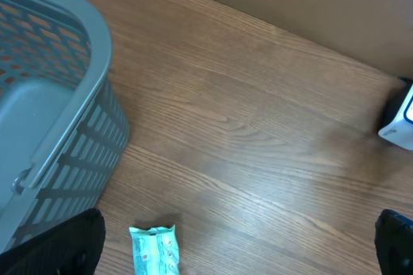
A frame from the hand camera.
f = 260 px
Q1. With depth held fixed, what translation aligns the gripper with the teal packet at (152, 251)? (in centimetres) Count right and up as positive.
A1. -13.5, -27.7

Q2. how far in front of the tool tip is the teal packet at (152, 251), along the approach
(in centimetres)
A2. 21.3

